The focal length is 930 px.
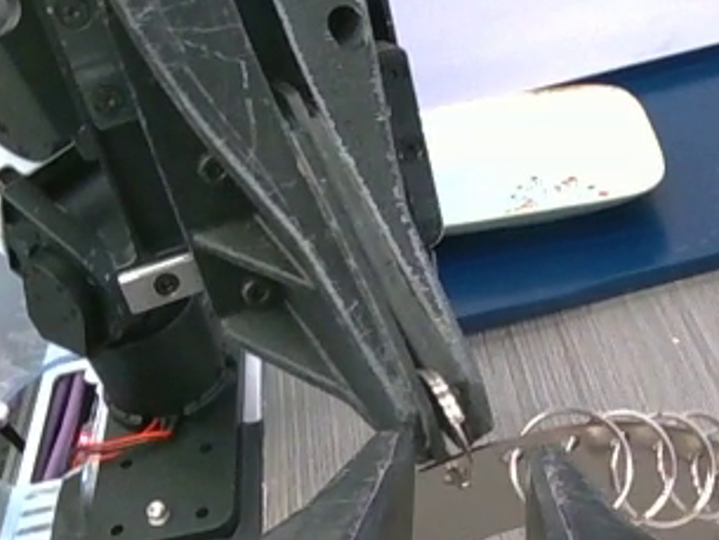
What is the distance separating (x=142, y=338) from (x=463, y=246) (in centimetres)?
20.2

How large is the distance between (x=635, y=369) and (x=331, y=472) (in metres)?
0.159

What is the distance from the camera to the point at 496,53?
28.13 inches

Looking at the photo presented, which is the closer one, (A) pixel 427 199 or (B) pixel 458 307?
(A) pixel 427 199

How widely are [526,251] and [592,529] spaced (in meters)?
0.440

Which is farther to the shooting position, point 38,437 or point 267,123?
point 38,437

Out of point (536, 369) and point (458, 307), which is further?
point (458, 307)

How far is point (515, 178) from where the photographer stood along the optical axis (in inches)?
22.70

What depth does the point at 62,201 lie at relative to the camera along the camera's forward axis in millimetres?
397

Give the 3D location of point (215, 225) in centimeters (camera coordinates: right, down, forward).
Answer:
(-3.1, -0.9, 20.9)

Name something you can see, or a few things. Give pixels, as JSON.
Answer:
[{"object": "band", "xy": [489, 501]}]

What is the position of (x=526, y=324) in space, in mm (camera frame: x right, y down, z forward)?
(90, 29, 491)

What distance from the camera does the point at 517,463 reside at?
6.64 inches

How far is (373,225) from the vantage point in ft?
0.565

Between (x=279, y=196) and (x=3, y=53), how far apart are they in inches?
6.45

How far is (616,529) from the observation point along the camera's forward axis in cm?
10.0

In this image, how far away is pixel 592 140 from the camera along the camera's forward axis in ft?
1.900

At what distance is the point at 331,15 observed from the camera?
0.186 m
